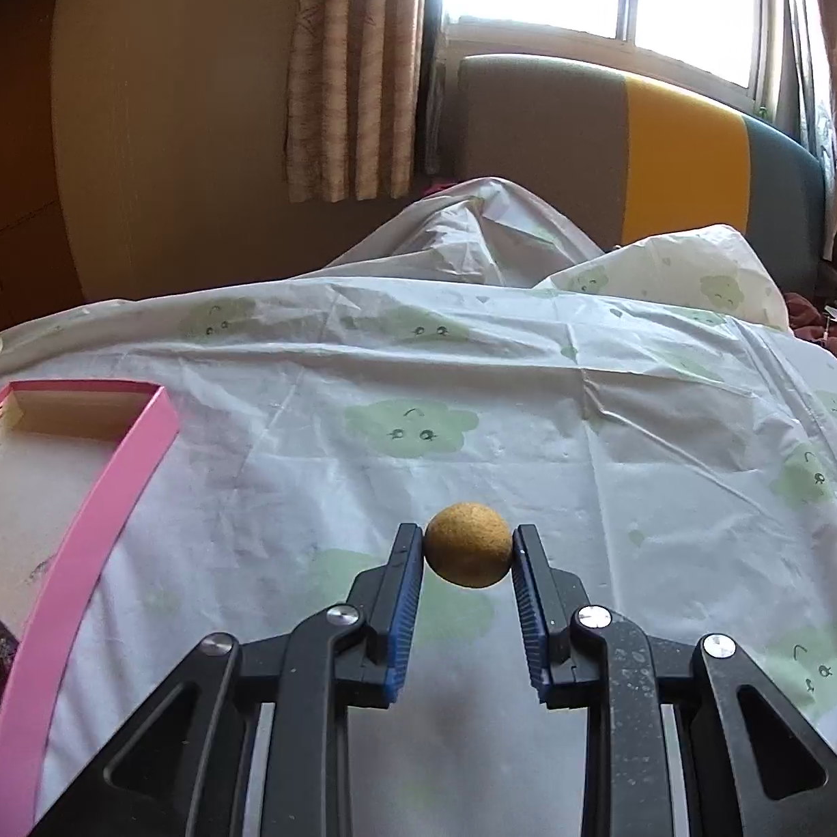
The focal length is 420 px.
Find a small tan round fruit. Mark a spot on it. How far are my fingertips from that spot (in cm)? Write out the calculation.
Where the fingertips would meet: pixel (467, 542), depth ≈ 12.9 cm
Small tan round fruit: pixel (466, 542), depth ≈ 11.2 cm
Forward = object depth − fingertip depth = 11.2 − 12.9 = -1.7 cm
Right of the fingertips ≈ 0.0 cm
Down from the fingertips ≈ -0.5 cm
Straight-line distance = √(forward² + right² + down²) = √((-1.7)² + 0.0² + (-0.5)²) = 1.8 cm
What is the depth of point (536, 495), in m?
0.183
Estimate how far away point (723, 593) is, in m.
0.143
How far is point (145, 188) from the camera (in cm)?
89.0
